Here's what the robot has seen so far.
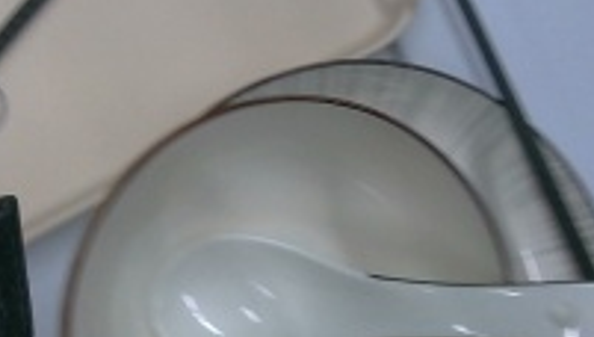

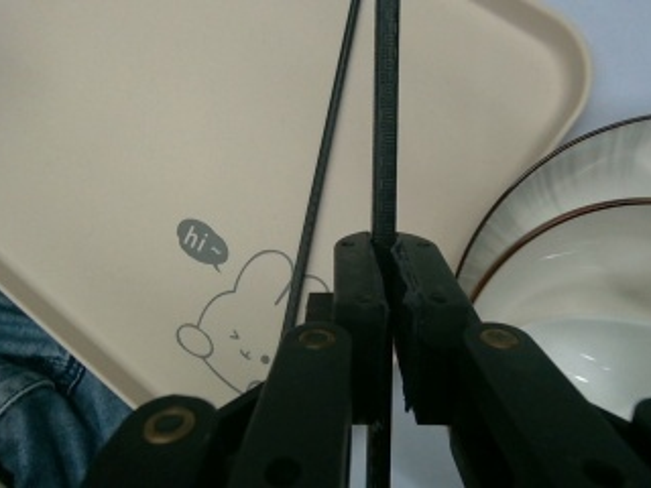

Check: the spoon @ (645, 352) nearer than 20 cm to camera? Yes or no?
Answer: Yes
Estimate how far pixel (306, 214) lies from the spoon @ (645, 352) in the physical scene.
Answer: 14.7 cm
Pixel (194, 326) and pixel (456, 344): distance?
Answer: 18.3 cm
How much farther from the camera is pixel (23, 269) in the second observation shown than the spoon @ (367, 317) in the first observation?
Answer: 7.3 cm
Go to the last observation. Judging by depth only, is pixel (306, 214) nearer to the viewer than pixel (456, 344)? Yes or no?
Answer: No
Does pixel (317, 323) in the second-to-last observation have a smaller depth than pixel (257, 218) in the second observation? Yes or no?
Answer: Yes
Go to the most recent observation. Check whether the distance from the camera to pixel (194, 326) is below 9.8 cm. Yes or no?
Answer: No
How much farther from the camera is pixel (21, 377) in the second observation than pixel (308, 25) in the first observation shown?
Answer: 6.8 cm
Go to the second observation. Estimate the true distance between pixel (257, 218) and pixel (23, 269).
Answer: 14.1 cm
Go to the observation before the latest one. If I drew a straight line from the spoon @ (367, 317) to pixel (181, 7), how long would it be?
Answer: 13.1 cm
